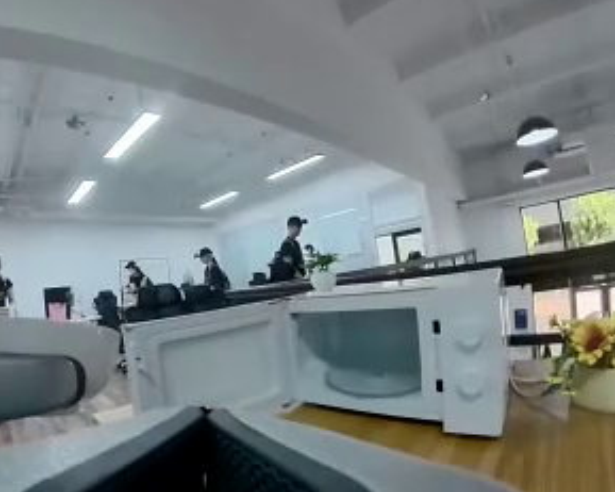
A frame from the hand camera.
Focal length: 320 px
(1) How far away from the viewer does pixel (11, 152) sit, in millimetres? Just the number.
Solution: 3368
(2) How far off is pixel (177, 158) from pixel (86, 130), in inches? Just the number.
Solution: 66.7
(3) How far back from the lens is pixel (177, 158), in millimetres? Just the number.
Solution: 5123
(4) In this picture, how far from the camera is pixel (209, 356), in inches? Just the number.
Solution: 22.5
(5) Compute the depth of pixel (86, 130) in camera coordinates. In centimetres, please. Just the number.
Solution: 364.2
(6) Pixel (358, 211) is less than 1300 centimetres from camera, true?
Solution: Yes
